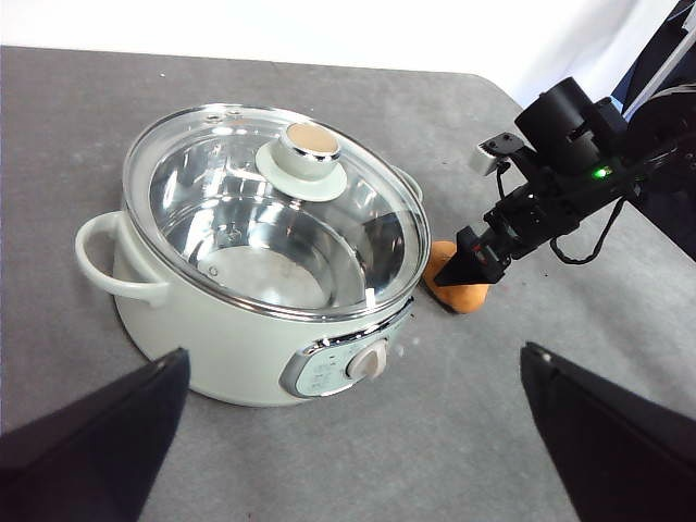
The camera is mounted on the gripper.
[request] Find: distance between gripper tips and the pot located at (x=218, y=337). Answer in a sentence.
[reply] The gap between the jaw tips and the pot is about 0.22 metres.
